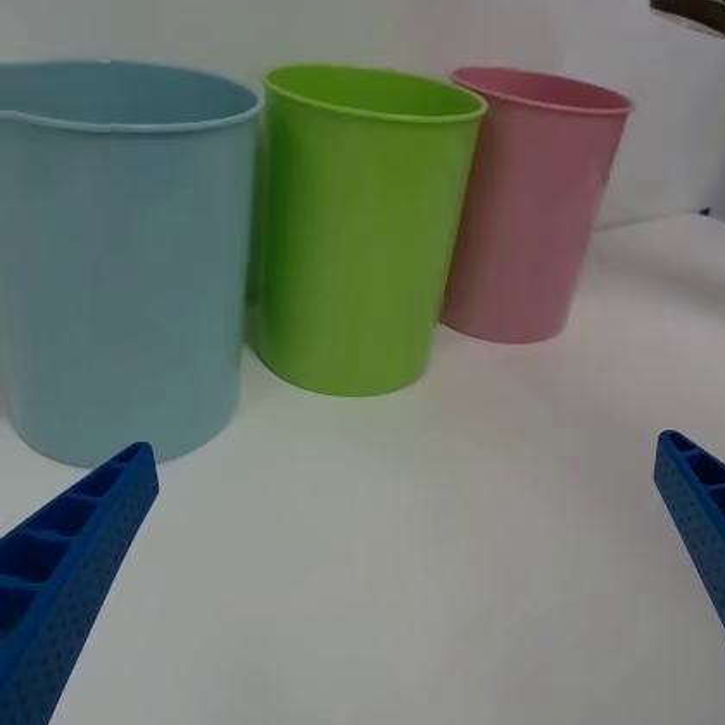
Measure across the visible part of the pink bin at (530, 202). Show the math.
Actual size ~ 26.6 cm
Edges: (529, 343), (541, 72)
Size in the image = sqrt((541 - 529)**2 + (343 - 72)**2) = 271 px
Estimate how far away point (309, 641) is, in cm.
32.5
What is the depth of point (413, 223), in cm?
46.2
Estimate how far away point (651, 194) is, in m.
0.97
